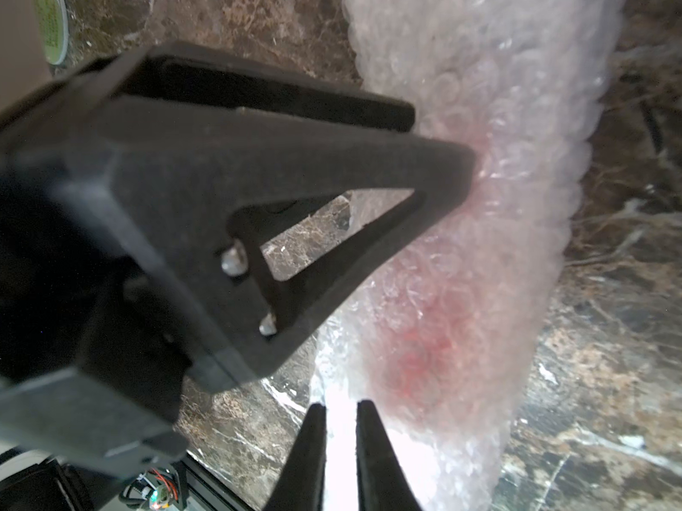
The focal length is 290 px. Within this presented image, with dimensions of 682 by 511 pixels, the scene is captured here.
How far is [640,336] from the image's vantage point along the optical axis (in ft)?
0.348

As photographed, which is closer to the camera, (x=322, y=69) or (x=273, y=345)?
(x=273, y=345)

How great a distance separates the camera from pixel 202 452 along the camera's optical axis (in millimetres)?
312

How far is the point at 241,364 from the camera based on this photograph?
7.0 cm

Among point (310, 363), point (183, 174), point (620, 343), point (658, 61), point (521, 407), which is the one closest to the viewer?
point (183, 174)

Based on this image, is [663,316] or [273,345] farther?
[663,316]

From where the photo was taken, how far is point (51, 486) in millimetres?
307

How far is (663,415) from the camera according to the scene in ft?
0.355

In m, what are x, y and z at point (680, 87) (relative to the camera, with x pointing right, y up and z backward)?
(0.104, 0.048, -0.087)

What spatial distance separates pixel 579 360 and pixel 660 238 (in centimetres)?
5.1

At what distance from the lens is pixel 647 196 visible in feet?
0.316

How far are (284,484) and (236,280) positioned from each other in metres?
0.043

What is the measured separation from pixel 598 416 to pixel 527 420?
26 millimetres

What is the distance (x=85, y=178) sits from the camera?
38 millimetres

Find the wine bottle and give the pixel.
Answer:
(417, 354)

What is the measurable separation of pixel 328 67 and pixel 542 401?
17.6cm

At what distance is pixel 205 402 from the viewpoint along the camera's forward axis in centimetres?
28.1

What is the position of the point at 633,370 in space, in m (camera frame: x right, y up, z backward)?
(0.112, -0.041, -0.109)

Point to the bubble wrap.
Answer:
(466,133)
